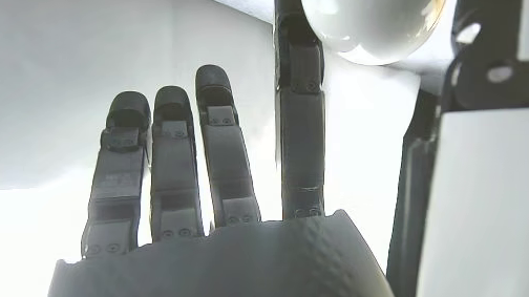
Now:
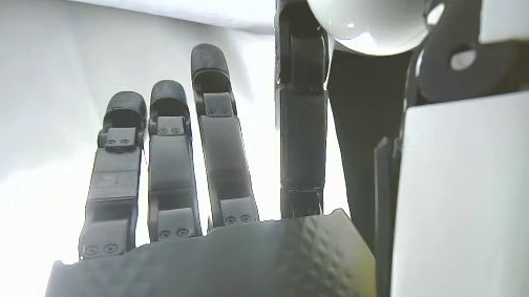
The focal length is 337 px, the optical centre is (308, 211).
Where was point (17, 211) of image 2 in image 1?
[80, 212]
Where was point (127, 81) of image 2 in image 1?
hidden
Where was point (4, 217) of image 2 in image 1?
[65, 217]
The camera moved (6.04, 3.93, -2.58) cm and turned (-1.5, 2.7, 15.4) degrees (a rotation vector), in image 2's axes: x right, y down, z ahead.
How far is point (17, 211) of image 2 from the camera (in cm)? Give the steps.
Match in image 1: (80, 212)
Lens distortion: too large to triangulate
Estimated depth ≈ 24.8 cm
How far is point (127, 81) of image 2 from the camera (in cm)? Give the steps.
Match in image 1: hidden, so can't triangulate
Estimated depth ≈ 31.4 cm
